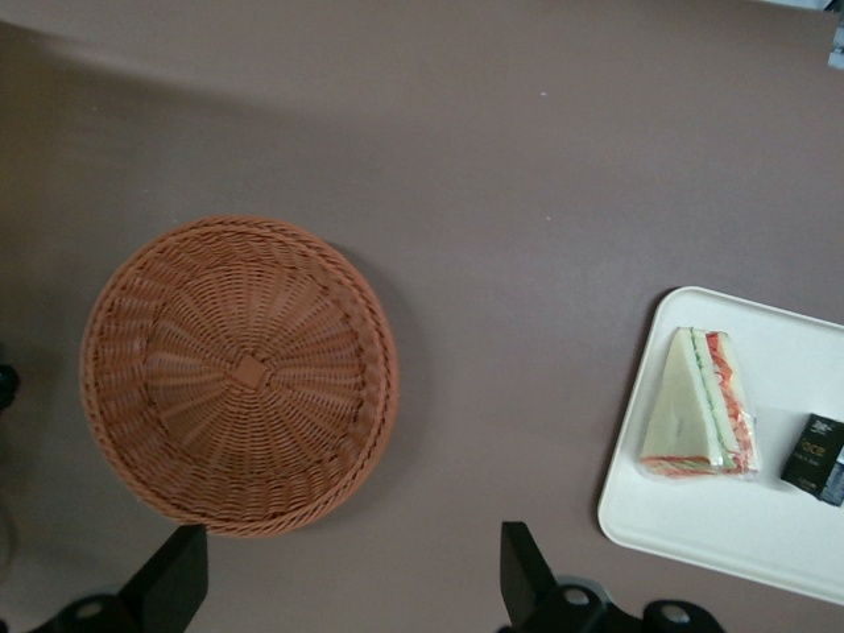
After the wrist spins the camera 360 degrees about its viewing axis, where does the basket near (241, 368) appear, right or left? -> left
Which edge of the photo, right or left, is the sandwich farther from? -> left
